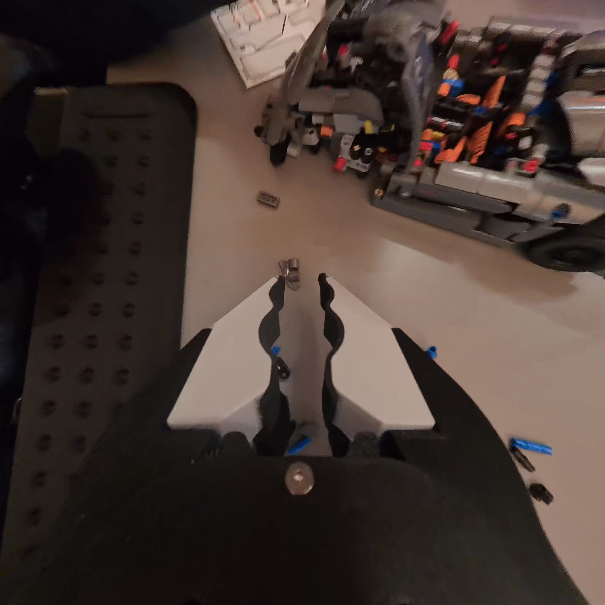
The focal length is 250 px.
Prompt: Quick one: depth of the partly built lego car @ (458, 131), in inches? Tell me briefly.
Response: It's about 6.1 in away.

Prompt: distance the black perforated mat @ (108, 262) and the flat dark grey plate @ (267, 199)
I need it in inches. Tell me briefly.
Response: Approximately 4.7 in.

Prompt: Point (395, 185) is further than point (409, 59) by how much, in inches? Tell me briefly.
Response: Around 2.6 in, I think.

Prompt: Tell me if the black perforated mat @ (108, 262) is beyond 10 in from the camera.
Response: No

Prompt: Tell me the distance between the camera and the flat dark grey plate @ (267, 199). I need it in inches. Tell me briefly.
Response: The depth is 7.6 in.

Prompt: what depth is point (191, 322) at
I need it in inches. Tell me briefly.
Response: Its depth is about 7.4 in.

